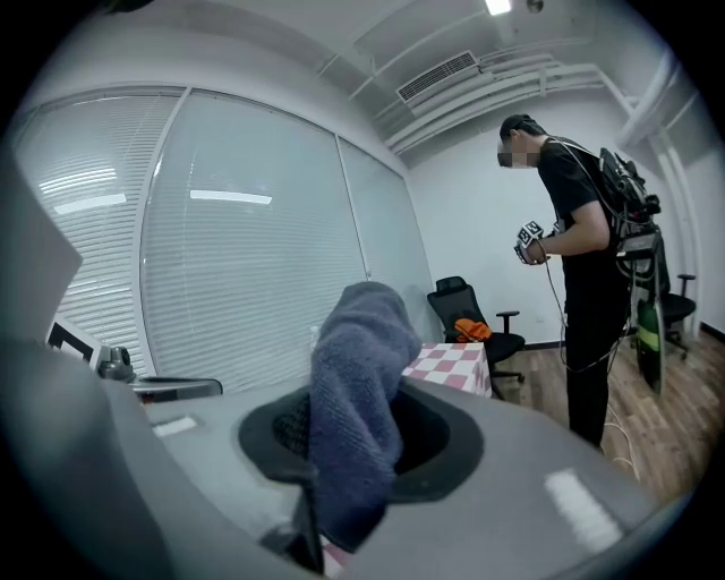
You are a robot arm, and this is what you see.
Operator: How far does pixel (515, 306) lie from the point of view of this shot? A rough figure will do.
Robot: The camera is 146cm from pixel (515, 306).
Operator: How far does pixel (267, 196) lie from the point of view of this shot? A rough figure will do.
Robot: The camera is 70cm from pixel (267, 196).
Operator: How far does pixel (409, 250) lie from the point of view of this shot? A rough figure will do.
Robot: The camera is 167cm from pixel (409, 250).
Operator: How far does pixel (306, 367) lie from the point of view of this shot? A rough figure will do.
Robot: The camera is 73cm from pixel (306, 367).
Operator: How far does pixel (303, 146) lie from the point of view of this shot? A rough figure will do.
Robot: The camera is 89cm from pixel (303, 146).
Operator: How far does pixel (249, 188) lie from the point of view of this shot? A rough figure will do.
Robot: The camera is 64cm from pixel (249, 188).
